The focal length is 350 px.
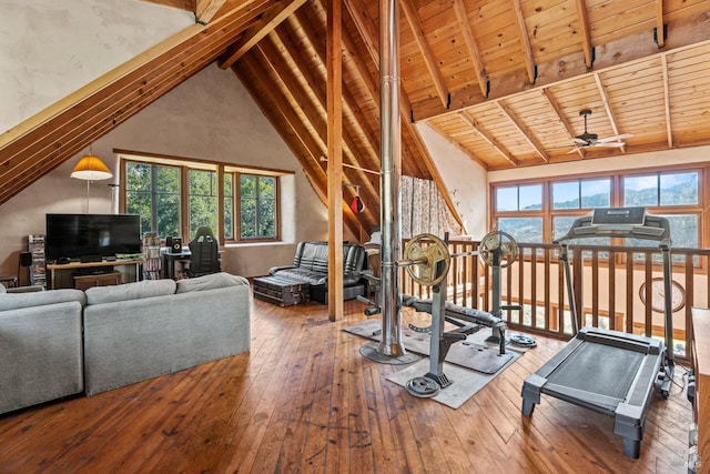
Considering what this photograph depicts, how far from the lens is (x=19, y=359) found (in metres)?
2.18

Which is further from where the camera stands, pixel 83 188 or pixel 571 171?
pixel 571 171

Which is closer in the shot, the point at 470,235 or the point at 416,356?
the point at 416,356

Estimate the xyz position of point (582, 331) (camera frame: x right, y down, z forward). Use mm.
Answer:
(1967, 814, 3047)

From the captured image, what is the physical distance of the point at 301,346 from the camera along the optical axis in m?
3.46

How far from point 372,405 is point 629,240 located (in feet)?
23.1

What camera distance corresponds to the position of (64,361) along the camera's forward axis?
7.64 feet

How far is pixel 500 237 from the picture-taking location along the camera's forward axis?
343cm

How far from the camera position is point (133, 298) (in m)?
2.65

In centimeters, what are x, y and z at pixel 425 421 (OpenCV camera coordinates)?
(43, 113, 216)

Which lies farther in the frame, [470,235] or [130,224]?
[470,235]

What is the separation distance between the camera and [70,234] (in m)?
5.29

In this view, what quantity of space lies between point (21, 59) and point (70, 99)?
0.97 feet

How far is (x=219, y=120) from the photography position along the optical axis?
23.0 ft

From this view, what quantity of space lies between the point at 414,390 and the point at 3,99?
10.5ft

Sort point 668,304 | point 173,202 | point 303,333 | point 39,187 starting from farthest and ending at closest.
point 173,202, point 39,187, point 303,333, point 668,304

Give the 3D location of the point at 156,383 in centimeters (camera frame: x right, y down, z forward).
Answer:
(-148, 109, 263)

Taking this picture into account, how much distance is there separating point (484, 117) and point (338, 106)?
2994 millimetres

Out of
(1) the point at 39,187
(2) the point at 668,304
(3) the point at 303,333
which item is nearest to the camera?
(2) the point at 668,304

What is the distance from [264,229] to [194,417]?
6.06m

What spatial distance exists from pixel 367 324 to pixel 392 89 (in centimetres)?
258

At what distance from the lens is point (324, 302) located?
5.22 metres

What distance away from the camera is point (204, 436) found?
200 cm
